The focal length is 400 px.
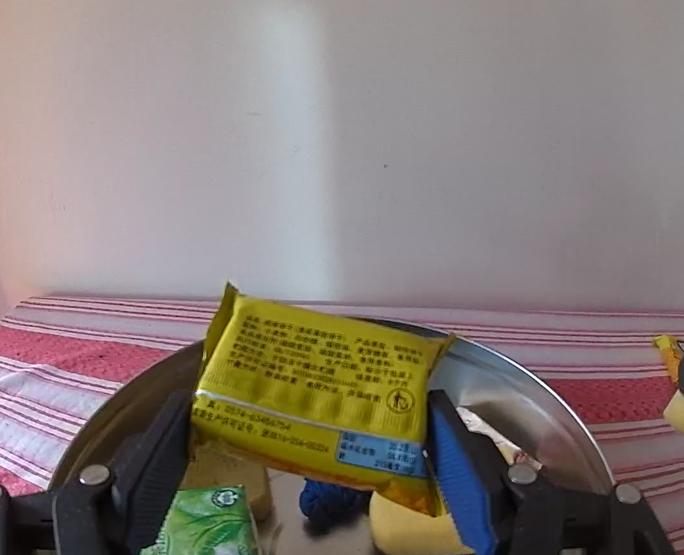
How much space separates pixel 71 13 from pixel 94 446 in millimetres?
399

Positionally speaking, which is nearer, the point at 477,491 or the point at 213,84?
the point at 477,491

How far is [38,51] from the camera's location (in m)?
0.276

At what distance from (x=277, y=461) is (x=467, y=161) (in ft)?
0.979

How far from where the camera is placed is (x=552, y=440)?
171mm

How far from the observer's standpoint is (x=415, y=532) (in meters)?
0.137

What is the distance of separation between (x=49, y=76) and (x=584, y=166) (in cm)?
54.3

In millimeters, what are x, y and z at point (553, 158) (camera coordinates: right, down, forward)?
(193, -108, 310)

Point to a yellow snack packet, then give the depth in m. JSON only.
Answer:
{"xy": [320, 387], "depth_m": 0.109}

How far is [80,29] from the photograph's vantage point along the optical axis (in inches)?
10.60

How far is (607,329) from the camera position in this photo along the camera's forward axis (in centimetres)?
33.2

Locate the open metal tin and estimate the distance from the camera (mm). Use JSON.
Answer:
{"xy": [570, 422], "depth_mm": 161}

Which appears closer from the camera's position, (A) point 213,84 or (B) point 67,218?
(A) point 213,84

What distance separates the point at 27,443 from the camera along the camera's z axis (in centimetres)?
20.1

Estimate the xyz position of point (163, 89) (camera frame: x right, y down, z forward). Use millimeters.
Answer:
(-158, -174, 304)

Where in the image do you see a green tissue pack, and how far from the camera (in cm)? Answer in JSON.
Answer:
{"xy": [202, 541], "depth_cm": 11.5}

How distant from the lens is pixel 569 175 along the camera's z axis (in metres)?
0.314

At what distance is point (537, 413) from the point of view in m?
0.184

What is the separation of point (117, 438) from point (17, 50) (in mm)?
433

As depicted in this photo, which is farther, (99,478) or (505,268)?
(505,268)
